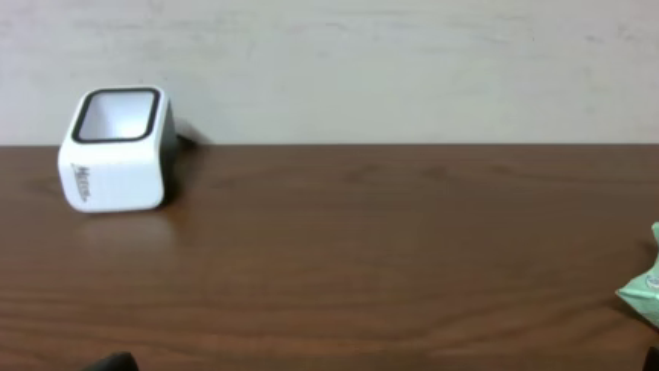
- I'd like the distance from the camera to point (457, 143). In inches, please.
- ~23.6 inches.
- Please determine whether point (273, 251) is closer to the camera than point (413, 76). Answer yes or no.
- Yes.
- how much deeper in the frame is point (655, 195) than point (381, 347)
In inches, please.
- ~6.1 inches.
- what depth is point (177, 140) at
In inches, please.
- ~24.3 inches.
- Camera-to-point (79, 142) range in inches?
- ~18.7 inches.
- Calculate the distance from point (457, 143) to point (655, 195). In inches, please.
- ~8.9 inches.
